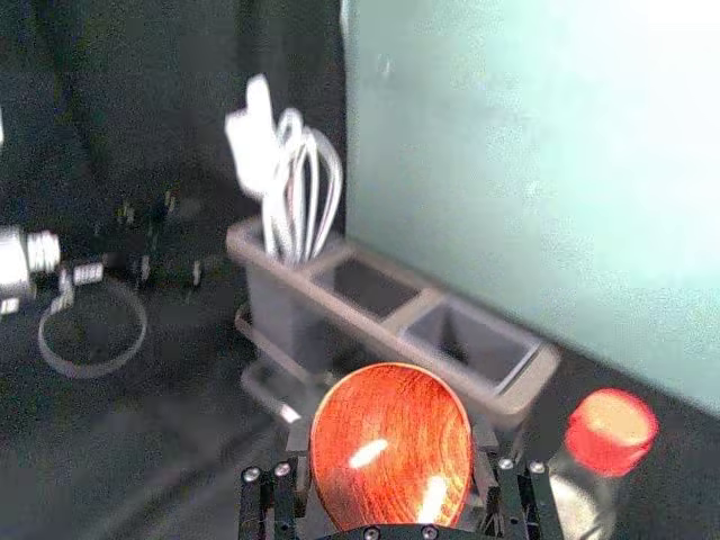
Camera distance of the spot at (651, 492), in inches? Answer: 13.9
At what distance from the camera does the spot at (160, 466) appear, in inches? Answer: 13.6
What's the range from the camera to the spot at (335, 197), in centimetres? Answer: 30.0
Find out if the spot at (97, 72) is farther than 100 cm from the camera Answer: no
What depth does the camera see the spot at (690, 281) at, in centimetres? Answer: 65.7
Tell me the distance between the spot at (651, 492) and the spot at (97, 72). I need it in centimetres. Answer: 88.3
